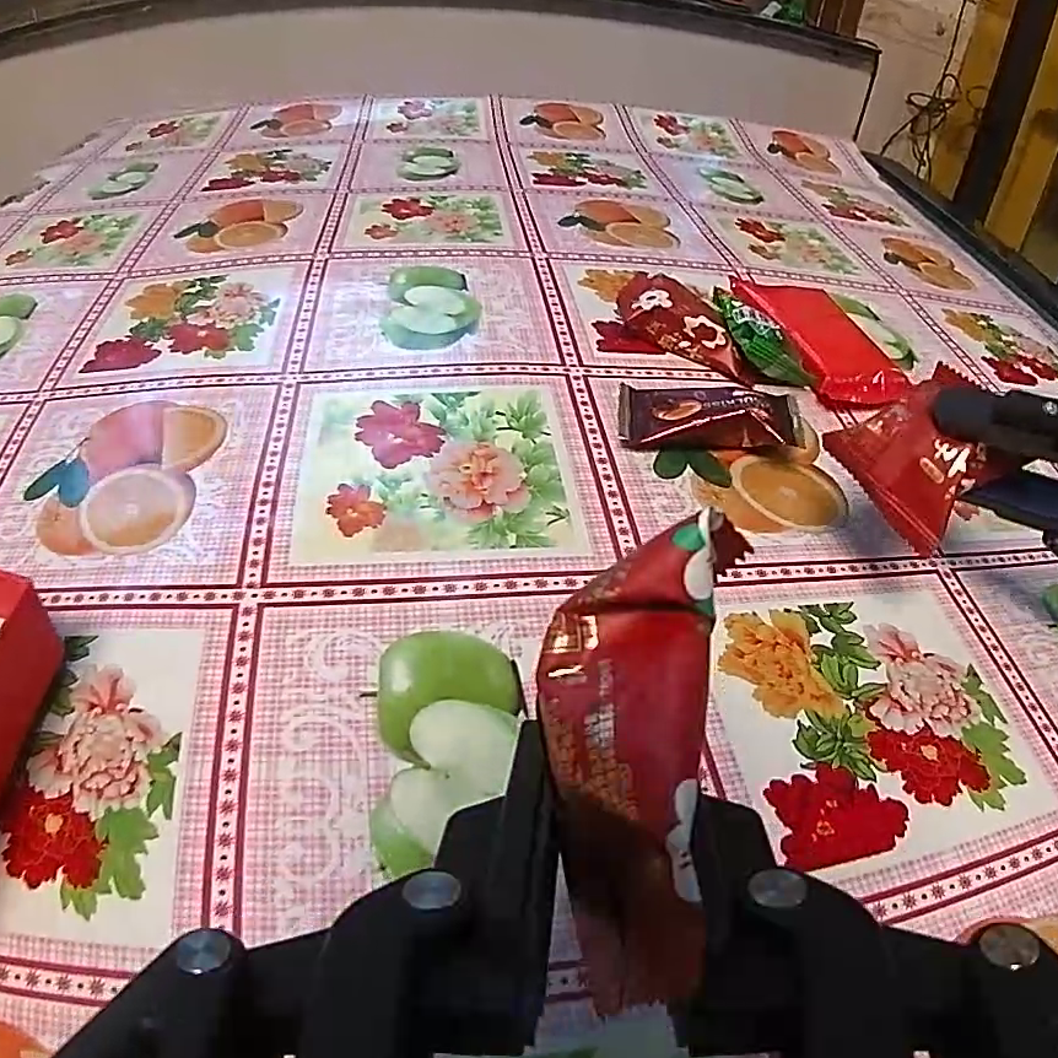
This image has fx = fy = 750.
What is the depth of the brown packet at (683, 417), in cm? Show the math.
Physical size ≈ 7.4 cm
Opposite edges: (616, 417), (792, 419)
Apparent size = √((792 − 616)² + (419 − 417)²) = 176 px
Depth = focal length × physical size ÷ apparent size = 750 × 7.4 ÷ 176 = 31.5 cm
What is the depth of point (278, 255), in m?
0.367
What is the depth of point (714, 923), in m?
0.074
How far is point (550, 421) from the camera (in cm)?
29.0
